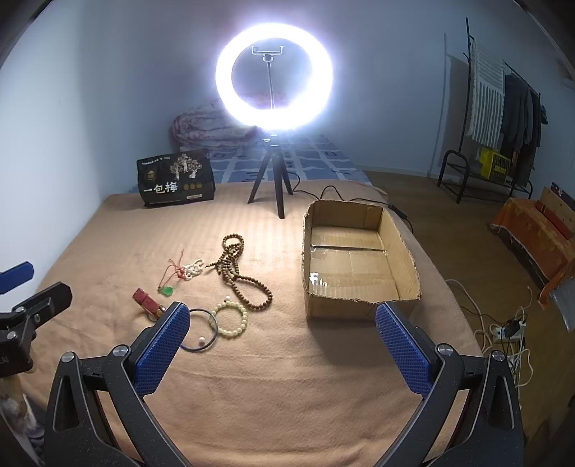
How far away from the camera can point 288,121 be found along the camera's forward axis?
0.457m

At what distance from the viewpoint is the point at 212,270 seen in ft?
1.229

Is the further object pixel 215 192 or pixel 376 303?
pixel 215 192

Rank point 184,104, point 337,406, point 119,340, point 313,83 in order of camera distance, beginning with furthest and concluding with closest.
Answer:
point 184,104
point 313,83
point 119,340
point 337,406

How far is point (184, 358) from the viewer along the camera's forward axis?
0.241 m

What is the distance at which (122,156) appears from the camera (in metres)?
0.728

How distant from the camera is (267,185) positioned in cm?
66.8

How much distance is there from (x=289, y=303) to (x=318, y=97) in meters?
0.434

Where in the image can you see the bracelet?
(231, 319)

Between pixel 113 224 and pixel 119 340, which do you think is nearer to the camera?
pixel 119 340

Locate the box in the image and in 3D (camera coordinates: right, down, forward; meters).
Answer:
(354,258), at (0.125, 0.034, 0.375)

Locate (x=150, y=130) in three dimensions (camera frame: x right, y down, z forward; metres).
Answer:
(-0.726, -0.592, 0.940)

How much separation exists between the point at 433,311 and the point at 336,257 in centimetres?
19.3

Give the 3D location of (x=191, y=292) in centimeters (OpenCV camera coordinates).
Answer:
(-15.1, 8.8, 33.3)

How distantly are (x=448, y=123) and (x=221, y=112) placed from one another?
6.737ft

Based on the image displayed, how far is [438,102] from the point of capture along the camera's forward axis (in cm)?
139.5

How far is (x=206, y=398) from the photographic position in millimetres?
199

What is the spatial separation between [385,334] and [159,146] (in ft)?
4.472

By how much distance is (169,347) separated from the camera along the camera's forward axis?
8.0 cm
